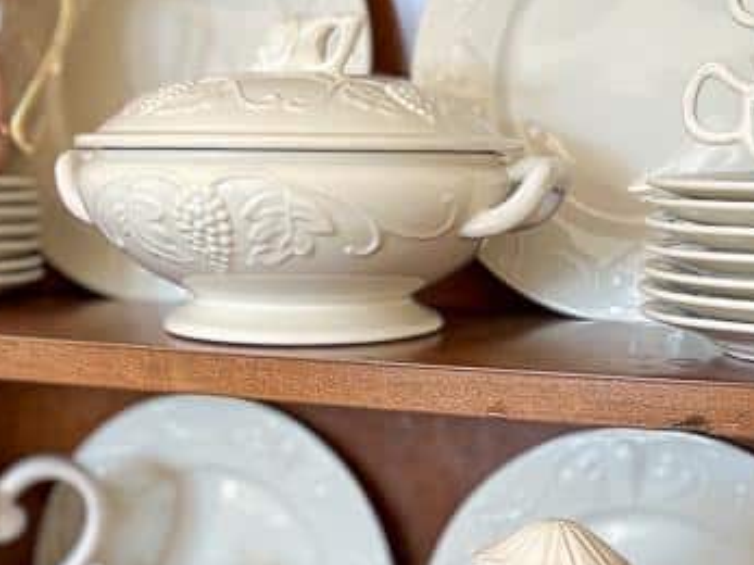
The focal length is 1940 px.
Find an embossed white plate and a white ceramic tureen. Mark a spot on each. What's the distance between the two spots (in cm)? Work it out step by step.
Embossed white plate: pixel (613, 11), depth ≈ 97.9 cm
White ceramic tureen: pixel (305, 192), depth ≈ 81.8 cm
Offset in the image plane ≈ 18.6 cm
Depth offset = 97.9 - 81.8 = 16.1 cm
Distance = √(offset in the image plane² + depth offset²) = √(18.6² + 16.1²) = 24.6 cm
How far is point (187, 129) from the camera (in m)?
0.828
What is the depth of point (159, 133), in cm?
83.1
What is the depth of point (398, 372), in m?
0.813
